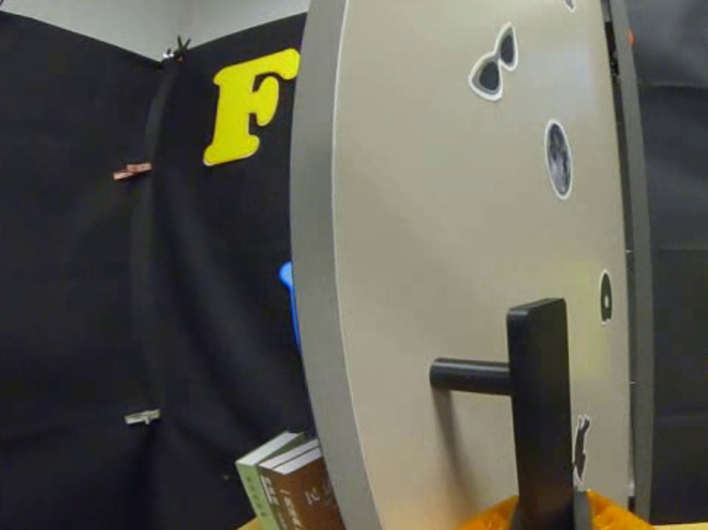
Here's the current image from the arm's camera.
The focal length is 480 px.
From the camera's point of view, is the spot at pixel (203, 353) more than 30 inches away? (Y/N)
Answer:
Y
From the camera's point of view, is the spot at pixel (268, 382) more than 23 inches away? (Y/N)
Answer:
Y
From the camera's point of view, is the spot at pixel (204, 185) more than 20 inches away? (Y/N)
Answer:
Y
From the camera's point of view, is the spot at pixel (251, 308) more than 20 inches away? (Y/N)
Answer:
Y
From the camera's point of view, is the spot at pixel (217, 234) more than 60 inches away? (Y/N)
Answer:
N
